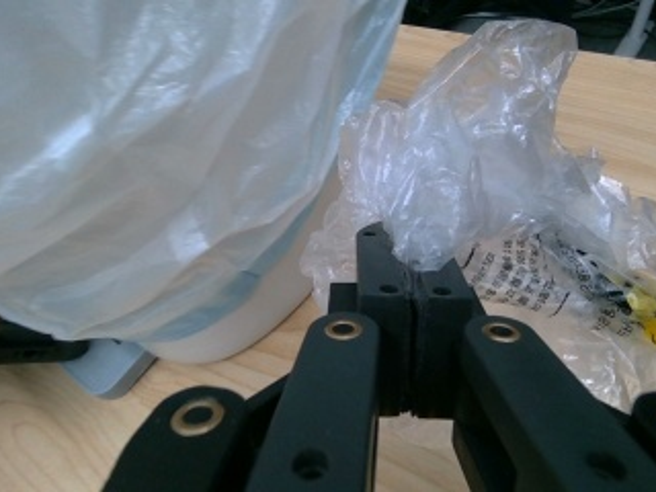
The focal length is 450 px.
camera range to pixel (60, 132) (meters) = 0.102
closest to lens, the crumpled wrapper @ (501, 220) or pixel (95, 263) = crumpled wrapper @ (501, 220)
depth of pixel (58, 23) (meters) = 0.093
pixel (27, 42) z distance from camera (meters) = 0.091
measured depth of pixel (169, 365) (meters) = 0.250
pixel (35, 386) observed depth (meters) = 0.258
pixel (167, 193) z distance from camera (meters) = 0.137
